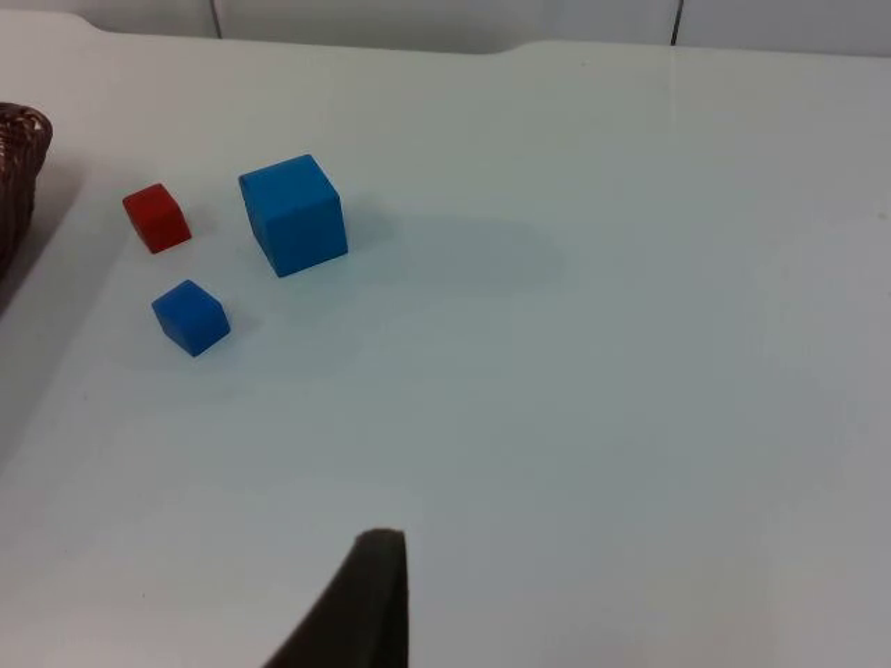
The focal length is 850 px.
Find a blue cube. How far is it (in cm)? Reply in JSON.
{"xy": [293, 202], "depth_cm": 51.7}
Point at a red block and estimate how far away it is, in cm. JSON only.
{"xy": [156, 216], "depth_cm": 55.0}
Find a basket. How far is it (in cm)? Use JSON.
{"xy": [25, 131], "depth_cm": 54.2}
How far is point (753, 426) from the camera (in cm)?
46.7
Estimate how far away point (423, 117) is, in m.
0.666
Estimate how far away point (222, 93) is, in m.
0.691
